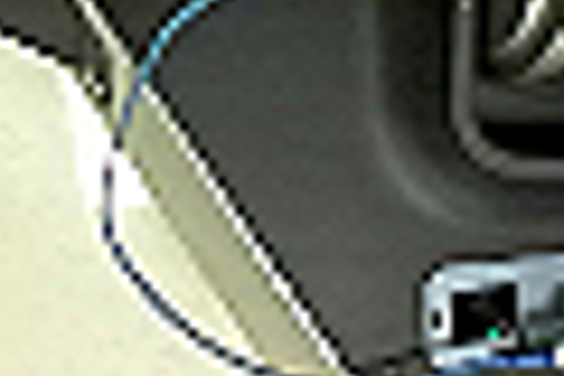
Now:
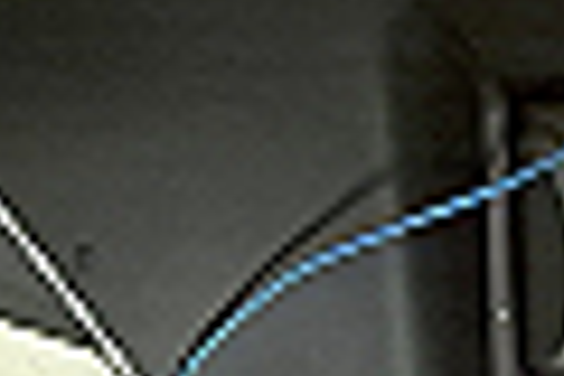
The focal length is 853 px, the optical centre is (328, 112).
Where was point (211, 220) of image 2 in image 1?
out of view
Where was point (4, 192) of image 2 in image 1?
out of view
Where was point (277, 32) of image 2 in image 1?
out of view
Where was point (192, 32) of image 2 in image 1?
out of view
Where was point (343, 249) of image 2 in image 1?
out of view
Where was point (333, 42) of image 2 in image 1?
out of view
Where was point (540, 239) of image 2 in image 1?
out of view
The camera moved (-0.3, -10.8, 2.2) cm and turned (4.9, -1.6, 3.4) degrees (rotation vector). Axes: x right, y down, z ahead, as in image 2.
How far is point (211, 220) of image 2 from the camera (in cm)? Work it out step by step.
Same point in image 1: out of view, so can't triangulate
Depth ≈ 37.7 cm
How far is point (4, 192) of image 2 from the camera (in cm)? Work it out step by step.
Same point in image 1: out of view, so can't triangulate
Depth ≈ 36.1 cm
